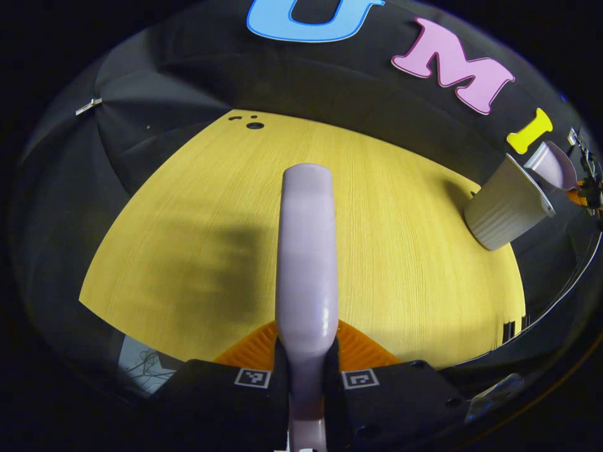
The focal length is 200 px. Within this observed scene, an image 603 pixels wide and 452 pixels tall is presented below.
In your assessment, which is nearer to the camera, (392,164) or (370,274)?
(370,274)

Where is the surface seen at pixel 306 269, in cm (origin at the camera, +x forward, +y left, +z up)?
(10.7, -0.3, -2.7)

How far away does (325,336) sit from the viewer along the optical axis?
0.304 ft

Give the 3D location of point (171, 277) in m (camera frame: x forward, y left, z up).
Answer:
(0.211, 0.168, -0.073)

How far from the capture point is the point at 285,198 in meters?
0.13

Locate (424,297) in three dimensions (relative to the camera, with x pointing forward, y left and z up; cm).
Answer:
(25.6, -19.4, -12.7)

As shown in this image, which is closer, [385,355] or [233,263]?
[385,355]

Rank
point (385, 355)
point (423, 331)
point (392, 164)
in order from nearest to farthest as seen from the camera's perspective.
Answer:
point (385, 355), point (423, 331), point (392, 164)

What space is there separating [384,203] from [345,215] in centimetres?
10.1

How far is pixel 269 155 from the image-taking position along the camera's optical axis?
394 mm

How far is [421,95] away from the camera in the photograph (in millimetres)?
356

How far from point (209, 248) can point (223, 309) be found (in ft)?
0.31

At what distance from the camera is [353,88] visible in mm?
393

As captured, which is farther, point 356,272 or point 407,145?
point 407,145

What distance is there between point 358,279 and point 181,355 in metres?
0.26

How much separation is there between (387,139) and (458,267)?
469 millimetres

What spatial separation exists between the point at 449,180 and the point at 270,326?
27.22 inches

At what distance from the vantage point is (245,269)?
24.2cm

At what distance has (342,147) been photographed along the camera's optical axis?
47.2 cm

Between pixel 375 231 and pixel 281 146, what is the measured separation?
0.29 metres

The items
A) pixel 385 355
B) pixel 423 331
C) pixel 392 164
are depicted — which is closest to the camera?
pixel 385 355

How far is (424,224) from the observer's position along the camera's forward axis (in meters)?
0.36

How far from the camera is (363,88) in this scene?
387mm
